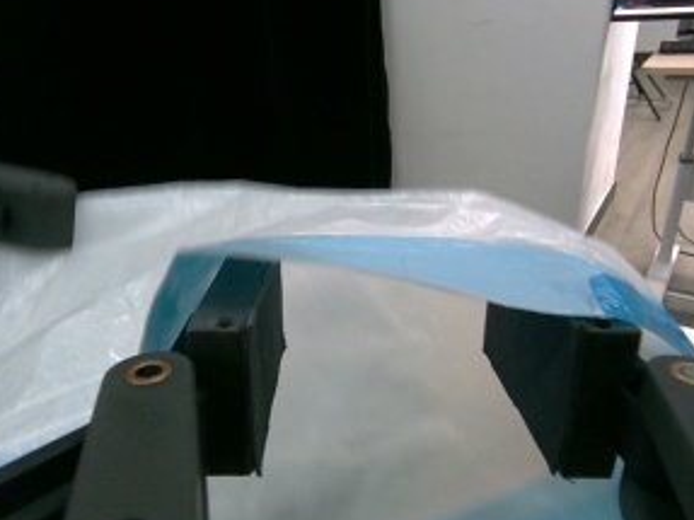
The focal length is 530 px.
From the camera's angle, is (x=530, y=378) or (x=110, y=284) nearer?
(x=530, y=378)

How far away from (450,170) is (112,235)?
1.858m

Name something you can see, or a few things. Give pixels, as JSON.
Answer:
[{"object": "blue hem", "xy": [458, 262]}]

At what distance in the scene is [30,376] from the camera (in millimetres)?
168

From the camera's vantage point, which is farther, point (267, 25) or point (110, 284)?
point (267, 25)

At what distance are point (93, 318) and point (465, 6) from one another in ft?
5.868

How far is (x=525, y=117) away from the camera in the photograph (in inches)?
69.12

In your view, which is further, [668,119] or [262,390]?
[668,119]

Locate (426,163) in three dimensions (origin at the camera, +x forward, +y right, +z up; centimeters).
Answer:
(198.5, 30.1, 36.6)

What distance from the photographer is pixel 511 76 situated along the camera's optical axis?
67.62 inches

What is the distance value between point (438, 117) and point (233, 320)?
75.55 inches

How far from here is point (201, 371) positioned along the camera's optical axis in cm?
7.4

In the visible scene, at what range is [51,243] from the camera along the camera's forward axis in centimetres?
17.9

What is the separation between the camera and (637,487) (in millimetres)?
71

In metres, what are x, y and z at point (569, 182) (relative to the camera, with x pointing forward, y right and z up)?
(1.786, 0.755, 0.263)

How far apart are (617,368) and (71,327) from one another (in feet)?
0.544

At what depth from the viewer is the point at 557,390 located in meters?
0.080

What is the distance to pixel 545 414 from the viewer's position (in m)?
0.084
